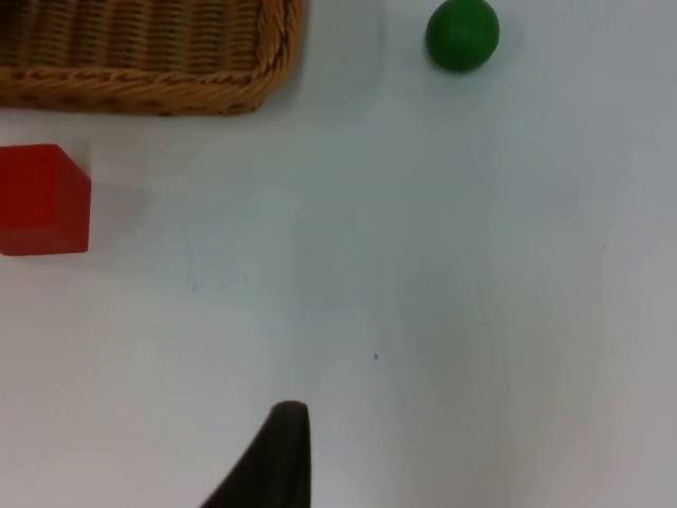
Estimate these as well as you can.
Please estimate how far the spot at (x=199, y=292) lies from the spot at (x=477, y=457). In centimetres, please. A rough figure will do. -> 18
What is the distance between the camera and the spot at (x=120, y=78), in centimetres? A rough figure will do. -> 35
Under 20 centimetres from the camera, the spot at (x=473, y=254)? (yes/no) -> No
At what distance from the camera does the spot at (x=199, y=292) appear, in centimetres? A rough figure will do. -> 38
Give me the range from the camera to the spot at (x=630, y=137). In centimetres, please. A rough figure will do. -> 40
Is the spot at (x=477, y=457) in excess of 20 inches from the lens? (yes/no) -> No
